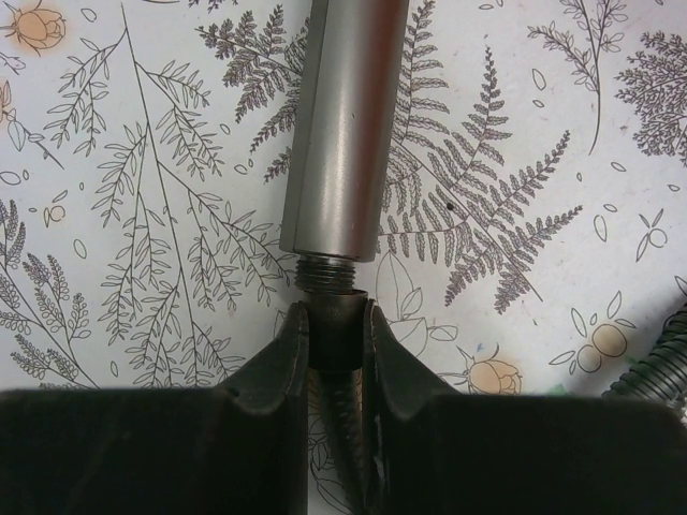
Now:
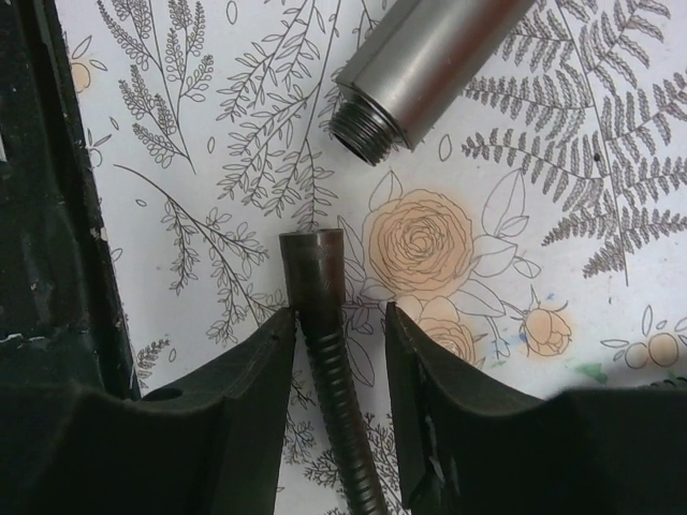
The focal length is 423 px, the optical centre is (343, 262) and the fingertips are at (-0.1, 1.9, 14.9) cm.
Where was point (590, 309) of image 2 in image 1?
[522, 339]
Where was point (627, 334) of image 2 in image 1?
[568, 344]
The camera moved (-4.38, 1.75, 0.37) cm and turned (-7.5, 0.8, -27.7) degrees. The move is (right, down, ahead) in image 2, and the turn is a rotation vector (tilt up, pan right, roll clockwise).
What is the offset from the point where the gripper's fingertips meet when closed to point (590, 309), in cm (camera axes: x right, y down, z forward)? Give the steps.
In image 1: (522, 339)
Lens distortion: small
With the camera's turn undone = (522, 339) rotated by (7.5, -0.8, 27.7) degrees = (469, 355)
Disparity in x = 469 - 590 = -121 px
Pixels from centre = 469 - 343 = 126 px
Depth = (focal length * move right - pixels from centre * move ahead) / disparity = (423 * (-4.38) - 126 * 0.37) / (-121) = (-1852.74 - 46.62) / (-121) = -1899.36 / (-121) = 15.7 cm
Right of the camera = (x - centre x) * depth / focal length = (590 - 343) * 15.7 / 423 = 9.2 cm
Down from the camera = (y - centre y) * depth / focal length = (309 - 262) * 15.7 / 423 = 1.7 cm
From the fingertips = (right, down, depth) - fingertips = (9.2, 1.7, 15.7) - (-0.1, 1.9, 14.9) = (9.3, -0.2, 0.8) cm
If I closed now, would that point be between the fingertips? no
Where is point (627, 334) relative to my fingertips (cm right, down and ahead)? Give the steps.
In image 1: (568, 344)
Lens distortion: small
With the camera's turn undone = (568, 344) rotated by (7.5, -0.8, 27.7) degrees = (505, 379)
Disparity in x = 505 - 627 = -122 px
Pixels from centre = 505 - 343 = 162 px
Depth = (focal length * move right - pixels from centre * move ahead) / disparity = (423 * (-4.38) - 162 * 0.37) / (-122) = (-1852.74 - 59.94) / (-122) = -1912.68 / (-122) = 15.7 cm
Right of the camera ~ 10.7 cm
Down from the camera ~ 2.7 cm
From the fingertips = (right, down, depth) - fingertips = (10.7, 2.7, 15.7) - (-0.1, 1.9, 14.9) = (10.8, 0.8, 0.8) cm
If I closed now, would that point be between the fingertips? no
